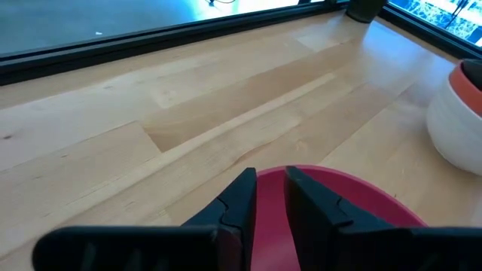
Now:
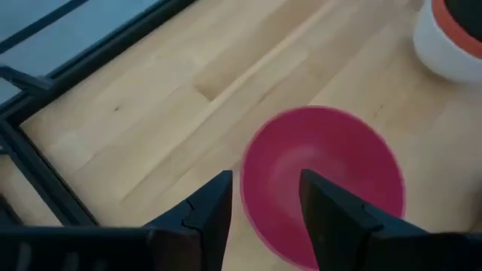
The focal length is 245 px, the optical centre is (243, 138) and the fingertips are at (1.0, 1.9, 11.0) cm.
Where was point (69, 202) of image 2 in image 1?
out of view
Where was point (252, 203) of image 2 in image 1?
out of view
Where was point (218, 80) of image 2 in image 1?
[181, 129]
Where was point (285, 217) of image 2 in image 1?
out of view
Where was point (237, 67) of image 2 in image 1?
[211, 118]
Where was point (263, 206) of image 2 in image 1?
out of view
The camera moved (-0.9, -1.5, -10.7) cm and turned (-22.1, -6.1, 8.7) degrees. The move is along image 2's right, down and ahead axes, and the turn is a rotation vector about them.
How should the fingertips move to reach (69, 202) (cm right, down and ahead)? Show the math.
Same point in image 1: out of view, so can't triangulate
Depth ≈ 26.4 cm
Right of the camera ≈ -19.0 cm
Down from the camera ≈ 7.1 cm
From the fingertips = (right, down, depth) − fingertips = (-19.0, 7.1, 26.4) − (1.0, 1.9, 11.0) = (-20.0, 5.2, 15.4) cm
Would the fingertips close on that exact spot? no
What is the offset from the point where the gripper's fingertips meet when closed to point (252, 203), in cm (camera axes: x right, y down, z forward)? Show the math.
Same point in image 1: out of view, so can't triangulate
Depth ≈ 23.6 cm
Right of the camera = (x − centre x) × depth / focal length = (252 − 243) × 23.6 / 245 = 0.9 cm
Down from the camera = (y − centre y) × depth / focal length = (203 − 138) × 23.6 / 245 = 6.3 cm
From the fingertips = (right, down, depth) − fingertips = (0.9, 6.3, 23.6) − (1.0, 1.9, 11.0) = (-0.1, 4.4, 12.6) cm
Would the fingertips close on that exact spot? no
